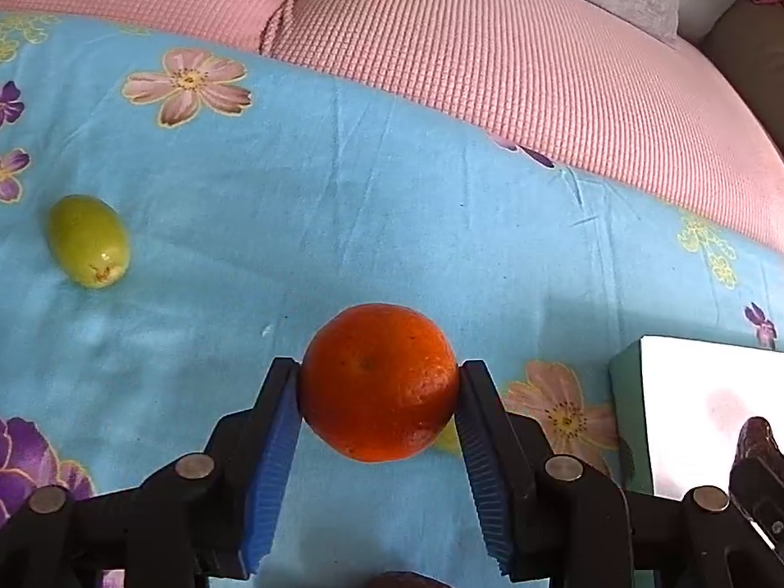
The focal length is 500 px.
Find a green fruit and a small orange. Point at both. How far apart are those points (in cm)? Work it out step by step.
Green fruit: at (84, 229), depth ≈ 20.8 cm
Small orange: at (380, 373), depth ≈ 10.6 cm
Gap across the image ≈ 14.1 cm
Depth gap = 20.8 - 10.6 = 10.2 cm
Total distance = √(gap across the image² + depth gap²) = √(14.1² + 10.2²) = 17.4 cm
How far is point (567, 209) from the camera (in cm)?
34.6
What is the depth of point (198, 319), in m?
0.23
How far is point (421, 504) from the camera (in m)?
0.20
